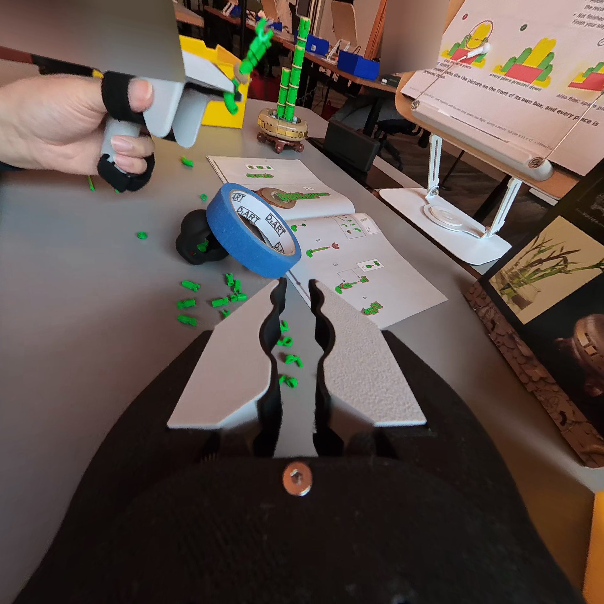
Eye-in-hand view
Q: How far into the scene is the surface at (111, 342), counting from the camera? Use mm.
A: It's 182 millimetres away.
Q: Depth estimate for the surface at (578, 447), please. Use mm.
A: Looks like 205 millimetres.
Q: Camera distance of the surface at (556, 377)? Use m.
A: It's 0.221 metres away.
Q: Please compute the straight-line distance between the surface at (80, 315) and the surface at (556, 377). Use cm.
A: The distance is about 39.3 centimetres.
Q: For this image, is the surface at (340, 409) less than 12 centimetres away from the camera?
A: yes
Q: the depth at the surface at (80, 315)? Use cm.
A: The camera is 18.9 centimetres from the surface at (80, 315).
